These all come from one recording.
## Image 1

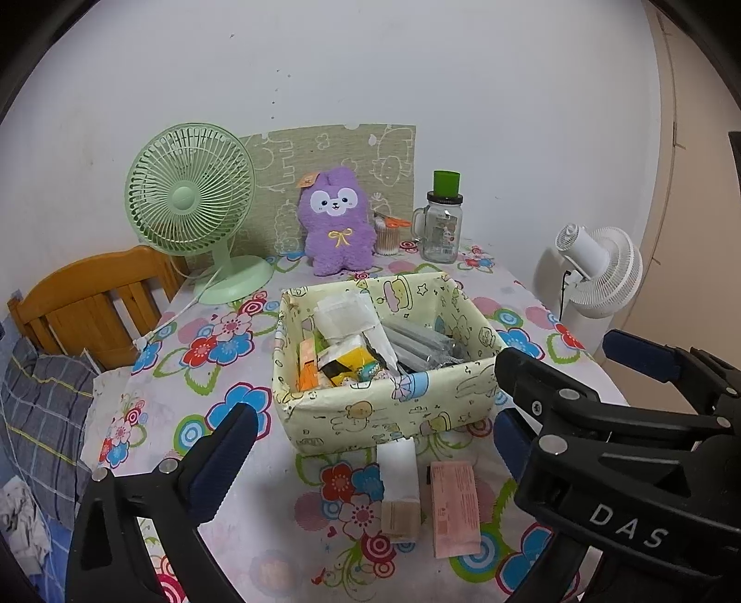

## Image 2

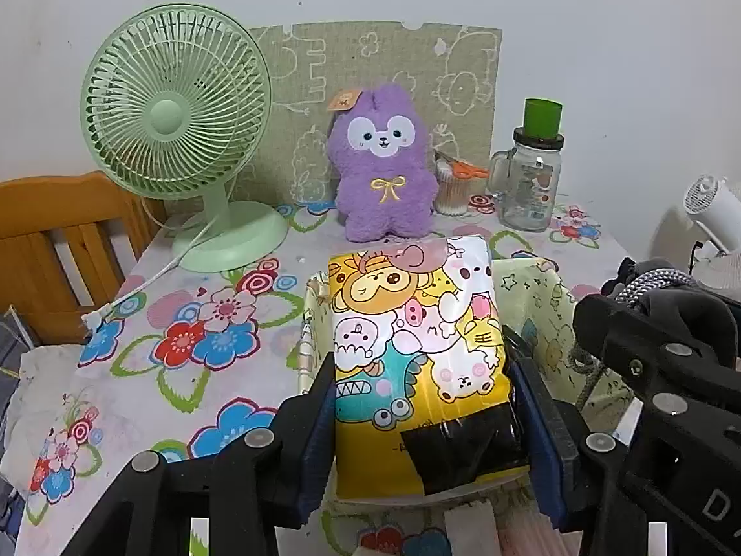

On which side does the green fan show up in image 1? left
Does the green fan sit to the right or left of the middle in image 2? left
